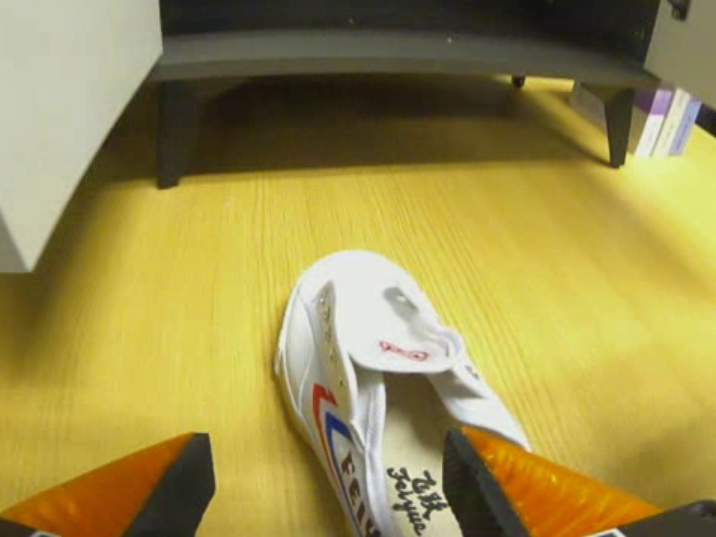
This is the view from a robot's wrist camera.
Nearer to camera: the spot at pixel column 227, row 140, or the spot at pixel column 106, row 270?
the spot at pixel column 106, row 270
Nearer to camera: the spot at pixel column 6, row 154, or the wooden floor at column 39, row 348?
the spot at pixel column 6, row 154
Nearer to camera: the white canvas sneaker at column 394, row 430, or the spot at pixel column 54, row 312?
the white canvas sneaker at column 394, row 430
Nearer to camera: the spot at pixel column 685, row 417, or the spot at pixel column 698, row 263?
the spot at pixel column 685, row 417
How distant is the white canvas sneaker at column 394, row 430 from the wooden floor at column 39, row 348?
about 20.1 centimetres
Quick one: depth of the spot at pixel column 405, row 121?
about 48.3 centimetres
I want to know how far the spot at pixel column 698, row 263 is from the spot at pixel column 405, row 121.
about 33.5 centimetres
